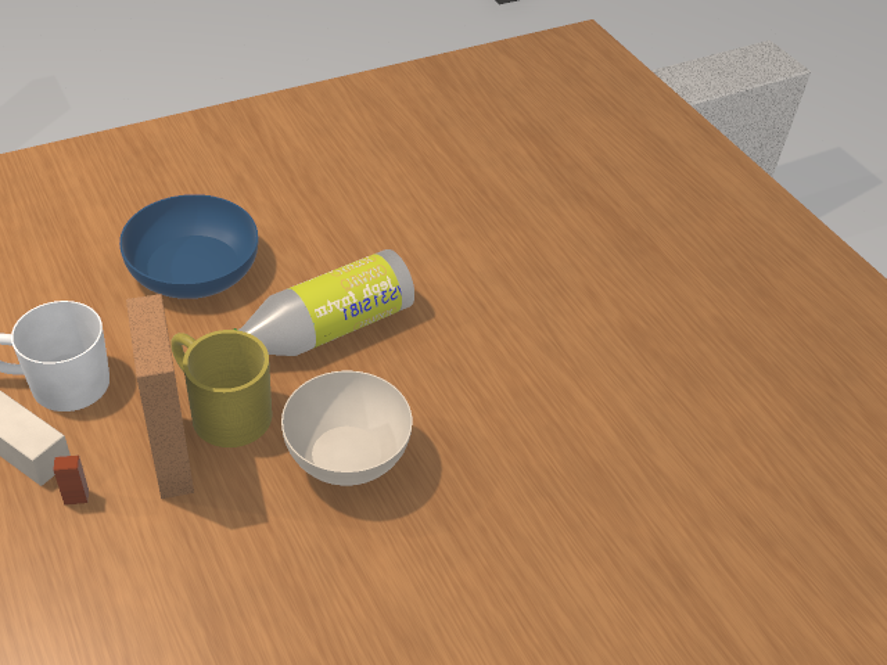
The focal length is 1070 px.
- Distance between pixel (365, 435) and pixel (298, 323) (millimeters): 123 mm
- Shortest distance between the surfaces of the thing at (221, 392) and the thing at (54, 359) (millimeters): 58 mm
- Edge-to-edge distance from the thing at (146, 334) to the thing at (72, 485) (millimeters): 58 mm
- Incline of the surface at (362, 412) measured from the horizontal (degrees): 51°
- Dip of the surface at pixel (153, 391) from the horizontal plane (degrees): 90°
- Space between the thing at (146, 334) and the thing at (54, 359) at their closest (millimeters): 54 mm
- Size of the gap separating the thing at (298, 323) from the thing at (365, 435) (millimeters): 63 mm
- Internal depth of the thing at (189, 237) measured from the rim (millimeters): 38 mm
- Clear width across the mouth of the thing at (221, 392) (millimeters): 65 mm
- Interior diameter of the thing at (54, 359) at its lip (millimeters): 74 mm
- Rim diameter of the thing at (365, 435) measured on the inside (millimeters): 109 mm
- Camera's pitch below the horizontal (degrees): 46°
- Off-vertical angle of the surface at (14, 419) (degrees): 90°
